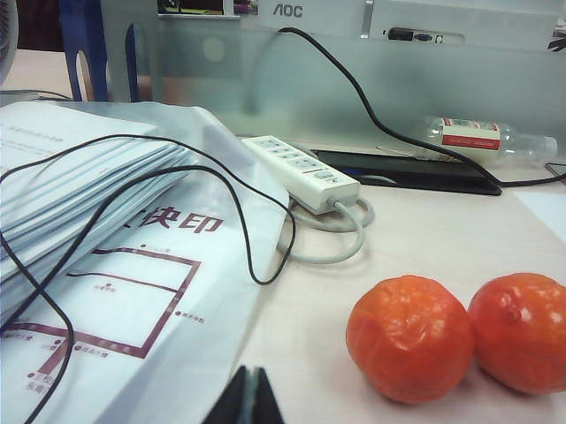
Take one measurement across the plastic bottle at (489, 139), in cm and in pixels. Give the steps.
Physical size ≈ 5.8 cm
Endpoints: (487, 162), (491, 123)
Size in pixels = √((491 − 487)² + (162 − 123)²) = 39 px
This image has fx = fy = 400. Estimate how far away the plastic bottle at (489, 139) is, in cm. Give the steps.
Distance = focal length × physical size ÷ size in pixels = 400 × 5.8 ÷ 39 = 59.5 cm
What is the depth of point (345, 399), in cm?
26.1
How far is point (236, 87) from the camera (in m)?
0.638
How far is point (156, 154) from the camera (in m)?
0.384
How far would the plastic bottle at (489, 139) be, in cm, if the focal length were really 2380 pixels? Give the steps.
Distance = focal length × physical size ÷ size in pixels = 2380 × 5.8 ÷ 39 = 353.9 cm
